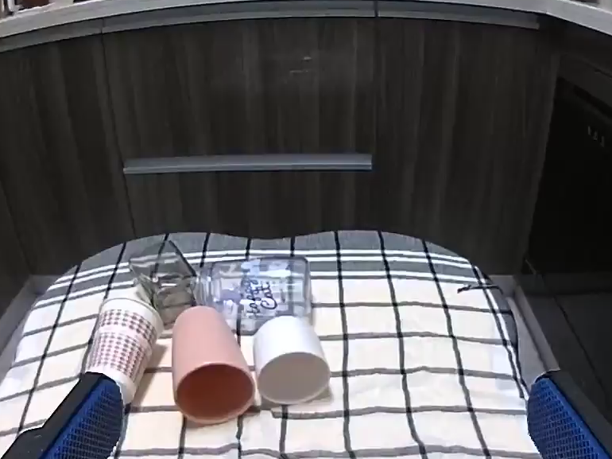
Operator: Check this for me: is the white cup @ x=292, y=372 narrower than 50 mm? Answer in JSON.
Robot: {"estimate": false}
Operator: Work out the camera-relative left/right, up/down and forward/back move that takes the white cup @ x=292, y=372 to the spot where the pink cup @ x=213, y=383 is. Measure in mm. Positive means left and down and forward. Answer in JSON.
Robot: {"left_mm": 76, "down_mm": 16, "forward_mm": 11}
